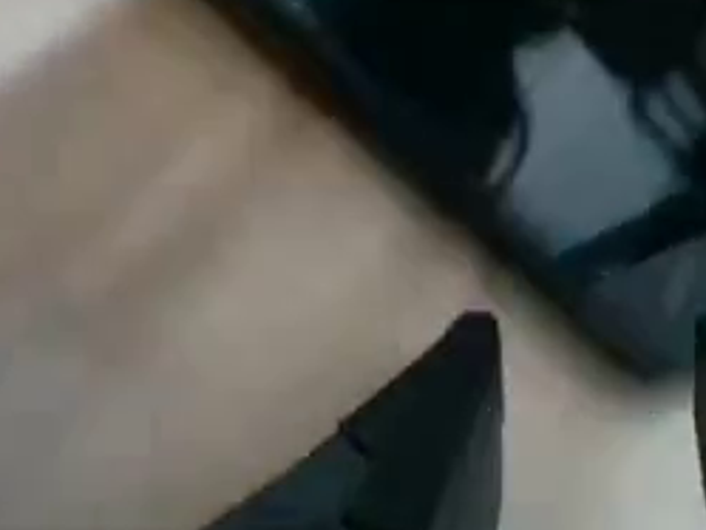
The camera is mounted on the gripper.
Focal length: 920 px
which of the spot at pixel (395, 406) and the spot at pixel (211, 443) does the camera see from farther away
the spot at pixel (211, 443)
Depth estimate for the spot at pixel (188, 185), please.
10.9cm
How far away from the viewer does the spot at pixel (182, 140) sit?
11.0cm
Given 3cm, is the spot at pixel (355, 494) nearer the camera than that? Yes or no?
no
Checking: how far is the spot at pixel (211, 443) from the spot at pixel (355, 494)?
3.8cm
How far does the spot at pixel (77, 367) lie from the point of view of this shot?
9.9cm
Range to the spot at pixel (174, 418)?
10.1cm
